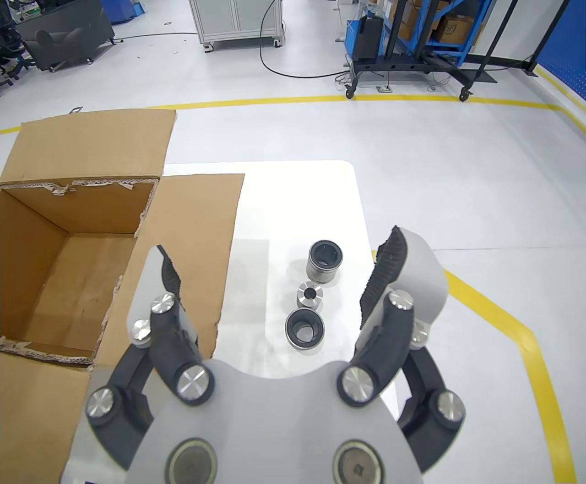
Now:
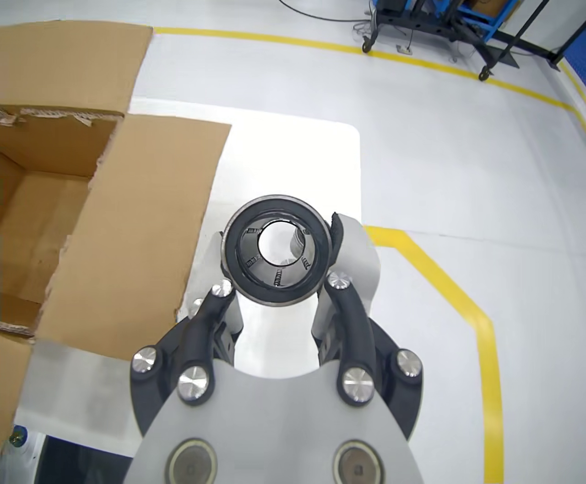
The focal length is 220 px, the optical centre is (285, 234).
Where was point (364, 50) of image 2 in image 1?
[348, 96]
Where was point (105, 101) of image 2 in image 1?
[143, 168]
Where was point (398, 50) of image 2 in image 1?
[379, 90]
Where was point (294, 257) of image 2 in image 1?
[310, 281]
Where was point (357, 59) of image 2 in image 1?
[342, 105]
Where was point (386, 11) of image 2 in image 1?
[362, 60]
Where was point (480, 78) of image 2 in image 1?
[461, 99]
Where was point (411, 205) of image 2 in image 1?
[420, 224]
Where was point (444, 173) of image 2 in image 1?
[446, 190]
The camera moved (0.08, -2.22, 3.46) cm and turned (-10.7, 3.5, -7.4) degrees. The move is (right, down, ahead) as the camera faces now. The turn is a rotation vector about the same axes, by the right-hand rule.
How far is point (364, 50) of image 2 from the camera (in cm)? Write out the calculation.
Match in image 1: (348, 96)
Lens distortion: too large to triangulate
Depth ≈ 152.2 cm
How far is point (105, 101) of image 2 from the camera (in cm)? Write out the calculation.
Match in image 1: (143, 168)
Lens distortion: too large to triangulate
Depth ≈ 22.7 cm
